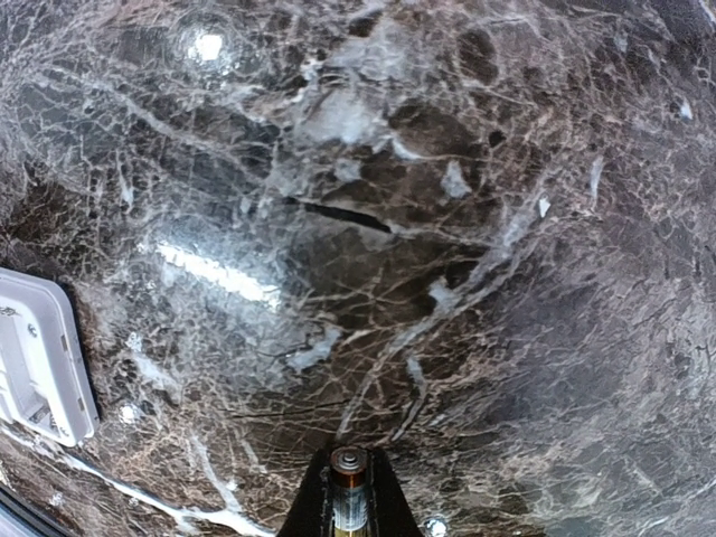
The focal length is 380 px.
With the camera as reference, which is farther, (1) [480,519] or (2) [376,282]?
(1) [480,519]

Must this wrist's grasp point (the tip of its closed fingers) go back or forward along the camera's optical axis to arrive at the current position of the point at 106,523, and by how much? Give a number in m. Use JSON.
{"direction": "forward", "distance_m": 0.037}

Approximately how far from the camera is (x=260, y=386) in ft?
0.294

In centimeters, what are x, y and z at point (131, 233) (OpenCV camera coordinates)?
(-5.0, -0.8, 8.0)

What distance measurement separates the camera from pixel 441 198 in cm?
7.1

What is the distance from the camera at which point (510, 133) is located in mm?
66

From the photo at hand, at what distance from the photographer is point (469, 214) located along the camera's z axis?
7.2 centimetres

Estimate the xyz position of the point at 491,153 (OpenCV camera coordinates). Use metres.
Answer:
(0.027, -0.022, 0.067)

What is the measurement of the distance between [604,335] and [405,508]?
2.38 inches

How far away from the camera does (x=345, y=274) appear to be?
0.256 ft

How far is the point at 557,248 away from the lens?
0.236 feet

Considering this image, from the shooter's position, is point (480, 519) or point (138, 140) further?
point (480, 519)

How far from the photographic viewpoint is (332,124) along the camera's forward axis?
0.068 meters

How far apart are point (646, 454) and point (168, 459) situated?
15.7 cm

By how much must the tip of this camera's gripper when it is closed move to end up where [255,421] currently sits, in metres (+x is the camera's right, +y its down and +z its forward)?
(-0.025, -0.012, 0.000)

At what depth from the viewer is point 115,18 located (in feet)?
0.207

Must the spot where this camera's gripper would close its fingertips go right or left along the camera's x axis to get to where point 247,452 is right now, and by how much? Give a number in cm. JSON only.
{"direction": "left", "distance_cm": 2.9}

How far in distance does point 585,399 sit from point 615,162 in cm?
6.0

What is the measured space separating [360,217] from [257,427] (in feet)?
0.204

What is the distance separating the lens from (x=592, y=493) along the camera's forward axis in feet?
0.314

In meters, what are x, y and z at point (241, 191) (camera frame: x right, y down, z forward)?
(-0.021, -0.016, 0.074)

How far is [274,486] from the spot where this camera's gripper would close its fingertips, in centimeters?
2.8

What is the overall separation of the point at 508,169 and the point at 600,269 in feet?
0.104
